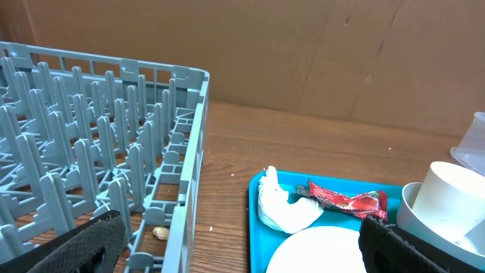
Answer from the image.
Q: Distance check: which is farther from the gripper's fingertips, the teal tray seen at (267, 238) or the white cup seen at (449, 207)?
A: the white cup
Q: Someone wants to drag the white bowl seen at (468, 252) to the teal tray seen at (267, 238). Do they drag it right or left in the picture?
A: left
Q: To get to the white cup seen at (449, 207), what vertical direction in the photo does the white bowl seen at (468, 252) need to move in?
A: up
